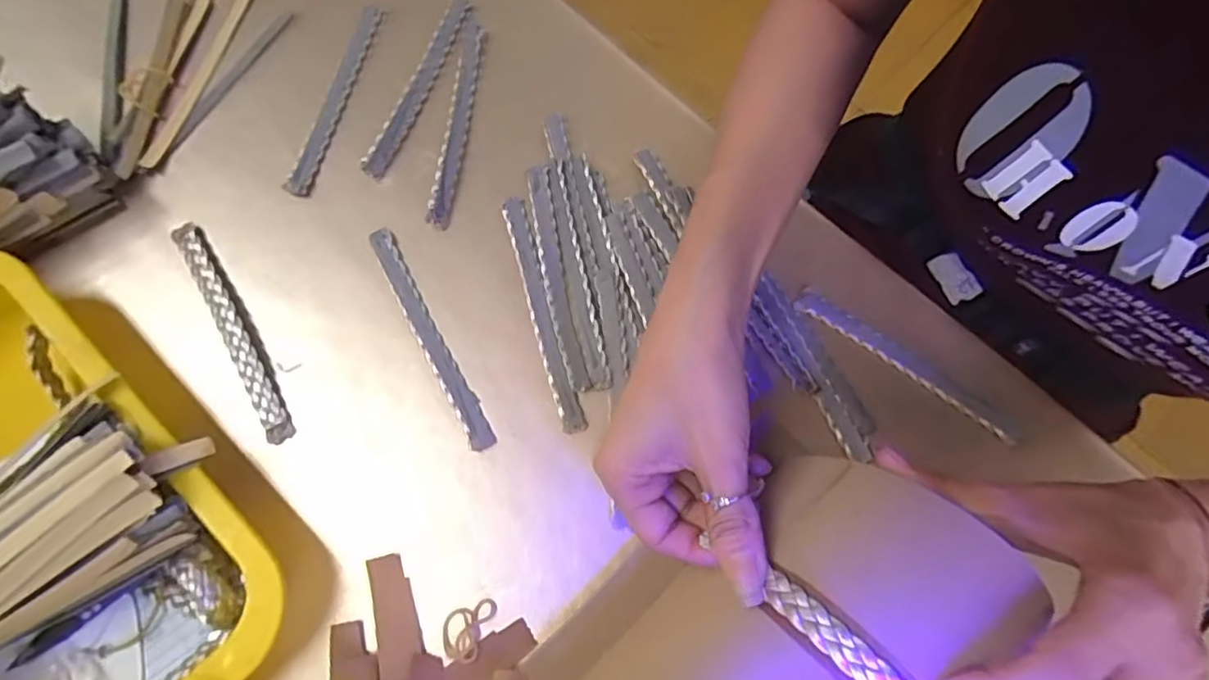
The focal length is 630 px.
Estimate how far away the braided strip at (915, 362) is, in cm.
36.5
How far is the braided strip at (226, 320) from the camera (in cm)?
34.1
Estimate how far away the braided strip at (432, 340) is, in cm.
34.8
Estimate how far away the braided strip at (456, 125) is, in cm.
38.3
